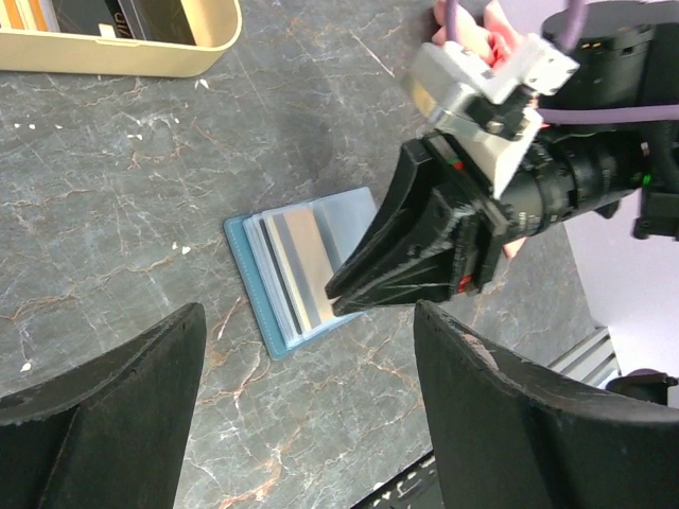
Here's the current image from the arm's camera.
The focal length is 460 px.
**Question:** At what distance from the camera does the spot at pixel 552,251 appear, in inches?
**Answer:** 27

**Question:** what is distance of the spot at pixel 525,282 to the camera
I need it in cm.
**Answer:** 60

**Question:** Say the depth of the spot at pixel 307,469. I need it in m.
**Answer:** 0.32

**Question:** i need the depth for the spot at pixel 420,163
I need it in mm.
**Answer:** 261

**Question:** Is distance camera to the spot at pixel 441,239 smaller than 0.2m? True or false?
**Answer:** false

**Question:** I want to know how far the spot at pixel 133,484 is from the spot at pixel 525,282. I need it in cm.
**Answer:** 58

